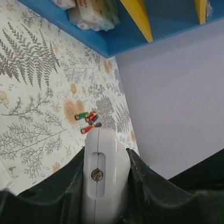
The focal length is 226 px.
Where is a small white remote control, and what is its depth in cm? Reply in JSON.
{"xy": [101, 181], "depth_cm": 9.4}
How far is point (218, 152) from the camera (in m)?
0.143
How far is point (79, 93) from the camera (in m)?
0.461
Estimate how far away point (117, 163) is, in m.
0.098
